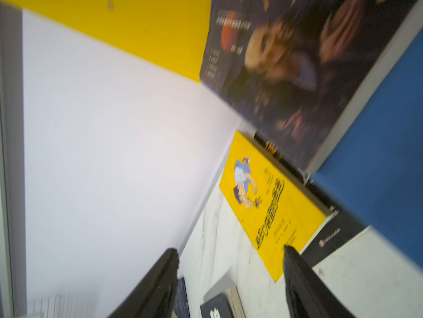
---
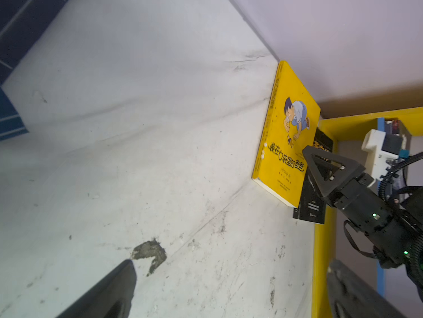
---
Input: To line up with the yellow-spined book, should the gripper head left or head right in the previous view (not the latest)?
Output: right
